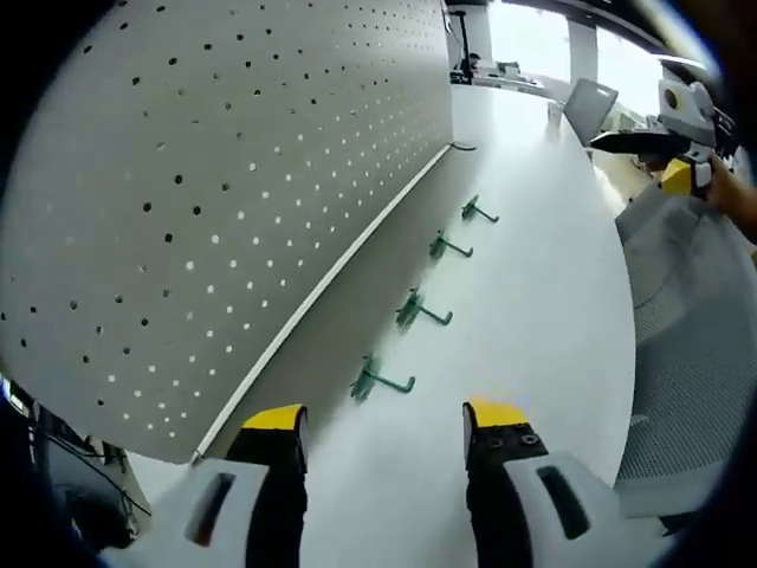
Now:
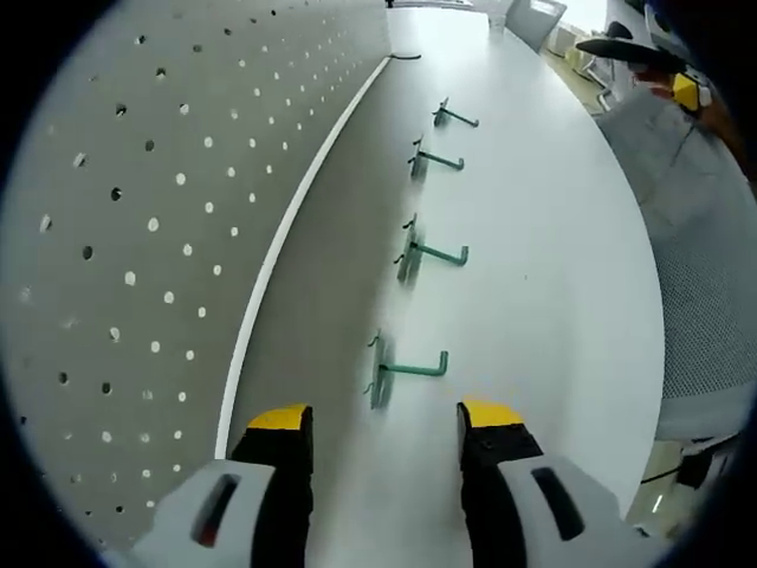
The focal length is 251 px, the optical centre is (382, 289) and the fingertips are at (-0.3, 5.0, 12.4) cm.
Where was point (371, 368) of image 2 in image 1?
[359, 371]
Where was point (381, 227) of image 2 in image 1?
[396, 287]
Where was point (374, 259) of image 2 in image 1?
[383, 307]
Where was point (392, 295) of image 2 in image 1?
[389, 331]
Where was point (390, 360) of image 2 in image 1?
[375, 371]
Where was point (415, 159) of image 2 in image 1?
[435, 243]
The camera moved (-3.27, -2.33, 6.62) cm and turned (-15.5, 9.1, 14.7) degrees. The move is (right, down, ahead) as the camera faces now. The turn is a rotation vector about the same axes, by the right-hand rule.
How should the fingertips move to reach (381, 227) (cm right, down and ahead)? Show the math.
Match in image 1: (396, 287)
Lens distortion: small
With the camera's turn undone = (396, 287) rotated by (15.5, -9.1, -14.7) degrees = (346, 219)
Shift in x = 346 − 381 = -35 px
Pixels from centre = 346 − 382 = -36 px
Depth = (focal length × move right − pixels from centre × move ahead) ÷ shift = (251 × (-3.27) − (-36) × 6.62) ÷ (-35) = (-820.77 − (-238.32)) ÷ (-35) = -582.45 ÷ (-35) = 16.6 cm
Right of the camera = (x − centre x) × depth ÷ focal length = (381 − 382) × 16.6 ÷ 251 = -0.1 cm
Down from the camera = (y − centre y) × depth ÷ focal length = (227 − 289) × 16.6 ÷ 251 = -4.1 cm
From the fingertips = (right, down, depth) − fingertips = (-0.1, -4.1, 16.6) − (-0.3, 5.0, 12.4) = (0.2, -9.1, 4.2) cm
Between the fingers? no
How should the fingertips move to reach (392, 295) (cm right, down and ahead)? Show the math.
Match in image 1: (389, 331)
Lens distortion: small
With the camera's turn undone = (389, 331) rotated by (15.5, -9.1, -14.7) degrees = (351, 265)
Shift in x = 351 − 392 = -41 px
Pixels from centre = 351 − 382 = -31 px
Depth = (focal length × move right − pixels from centre × move ahead) ÷ shift = (251 × (-3.27) − (-31) × 6.62) ÷ (-41) = (-820.77 − (-205.22)) ÷ (-41) = -615.55 ÷ (-41) = 15.0 cm
Right of the camera = (x − centre x) × depth ÷ focal length = (392 − 382) × 15.0 ÷ 251 = 0.6 cm
Down from the camera = (y − centre y) × depth ÷ focal length = (295 − 289) × 15.0 ÷ 251 = 0.4 cm
From the fingertips = (right, down, depth) − fingertips = (0.6, 0.4, 15.0) − (-0.3, 5.0, 12.4) = (0.9, -4.6, 2.6) cm
Between the fingers? no
